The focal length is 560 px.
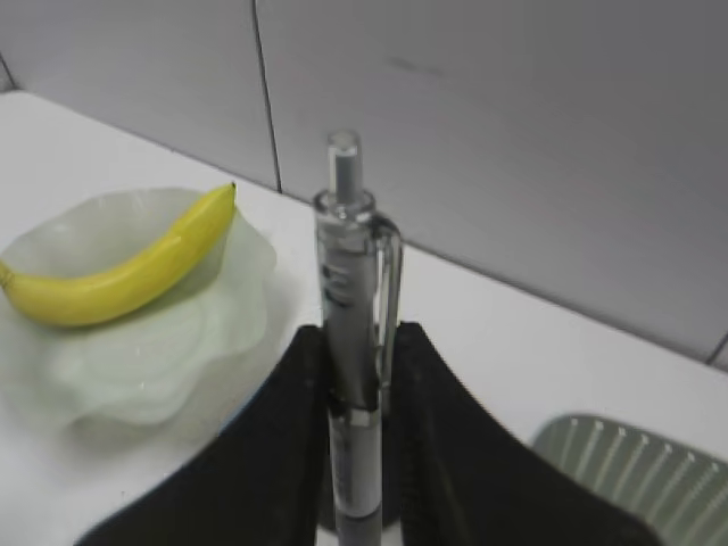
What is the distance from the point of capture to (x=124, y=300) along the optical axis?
43.6cm

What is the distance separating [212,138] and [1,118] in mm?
297

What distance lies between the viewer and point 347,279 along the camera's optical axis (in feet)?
0.342

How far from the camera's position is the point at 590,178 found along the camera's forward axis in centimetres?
37.3

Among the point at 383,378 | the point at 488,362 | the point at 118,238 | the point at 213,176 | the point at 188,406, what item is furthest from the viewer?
the point at 213,176

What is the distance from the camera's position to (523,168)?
1.297ft

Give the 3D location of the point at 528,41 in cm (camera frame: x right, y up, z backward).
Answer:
(9.7, 12.6, -33.8)

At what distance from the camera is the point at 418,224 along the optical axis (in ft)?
1.603

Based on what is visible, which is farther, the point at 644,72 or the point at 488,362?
the point at 488,362

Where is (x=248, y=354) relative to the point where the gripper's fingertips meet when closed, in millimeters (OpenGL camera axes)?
(-85, -49, -286)

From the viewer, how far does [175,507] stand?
0.198 feet

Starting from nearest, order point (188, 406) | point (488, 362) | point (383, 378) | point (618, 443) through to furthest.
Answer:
point (383, 378) < point (618, 443) < point (188, 406) < point (488, 362)

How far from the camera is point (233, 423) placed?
8.1 centimetres

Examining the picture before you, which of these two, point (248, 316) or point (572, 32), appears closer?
point (572, 32)

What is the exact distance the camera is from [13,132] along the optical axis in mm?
648

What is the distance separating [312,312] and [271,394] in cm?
36.6

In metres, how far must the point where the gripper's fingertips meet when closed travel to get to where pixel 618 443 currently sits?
0.237

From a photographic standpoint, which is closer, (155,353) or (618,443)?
(618,443)

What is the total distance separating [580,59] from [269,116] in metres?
0.275

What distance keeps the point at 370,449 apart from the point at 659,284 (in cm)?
33.9

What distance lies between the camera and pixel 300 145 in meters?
0.503

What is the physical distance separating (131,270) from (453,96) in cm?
27.8

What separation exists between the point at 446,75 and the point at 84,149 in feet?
1.442

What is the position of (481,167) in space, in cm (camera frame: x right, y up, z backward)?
(8.5, 6.2, -41.4)

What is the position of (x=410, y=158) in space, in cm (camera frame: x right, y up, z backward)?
(3.5, 7.4, -44.5)

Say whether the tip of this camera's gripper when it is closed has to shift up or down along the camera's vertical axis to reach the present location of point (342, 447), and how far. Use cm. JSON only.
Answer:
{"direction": "down", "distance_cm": 1.9}

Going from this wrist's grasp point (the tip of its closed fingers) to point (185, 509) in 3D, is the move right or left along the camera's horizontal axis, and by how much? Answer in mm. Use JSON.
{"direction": "left", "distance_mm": 18}
